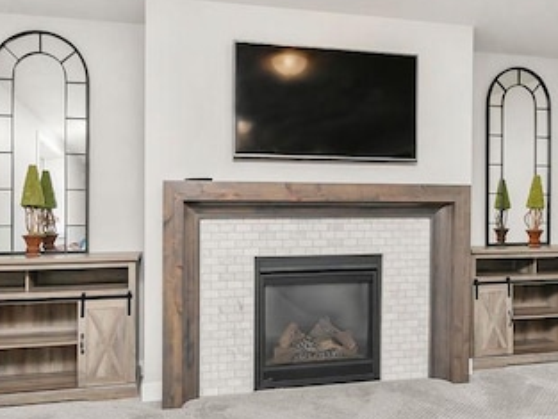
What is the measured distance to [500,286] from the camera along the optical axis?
3.79m

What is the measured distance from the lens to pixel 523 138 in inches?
173

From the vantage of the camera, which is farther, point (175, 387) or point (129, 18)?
point (129, 18)

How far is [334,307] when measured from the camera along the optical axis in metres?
3.50

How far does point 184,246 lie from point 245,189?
1.70ft

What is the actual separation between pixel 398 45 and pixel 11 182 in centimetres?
286

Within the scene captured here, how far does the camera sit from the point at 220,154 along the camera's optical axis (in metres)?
3.28

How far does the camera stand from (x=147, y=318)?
313 centimetres

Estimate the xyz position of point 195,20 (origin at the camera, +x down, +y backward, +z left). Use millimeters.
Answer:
(-1183, -3263, 525)

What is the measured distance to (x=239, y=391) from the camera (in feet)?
10.6

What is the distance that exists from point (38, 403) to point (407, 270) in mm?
2558

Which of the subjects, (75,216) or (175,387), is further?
(75,216)

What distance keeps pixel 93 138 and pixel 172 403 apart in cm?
194

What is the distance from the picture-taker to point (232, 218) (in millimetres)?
3306

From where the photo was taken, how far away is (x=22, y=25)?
360cm

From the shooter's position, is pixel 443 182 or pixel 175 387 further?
pixel 443 182

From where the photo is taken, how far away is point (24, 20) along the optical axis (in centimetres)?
360

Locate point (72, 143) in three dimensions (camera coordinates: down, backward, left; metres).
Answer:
(-0.46, -3.64, 1.47)

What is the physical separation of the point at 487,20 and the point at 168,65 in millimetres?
2228

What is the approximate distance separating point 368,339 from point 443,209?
1.06 meters

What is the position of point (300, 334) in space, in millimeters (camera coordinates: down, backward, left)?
(870, -3431, -151)
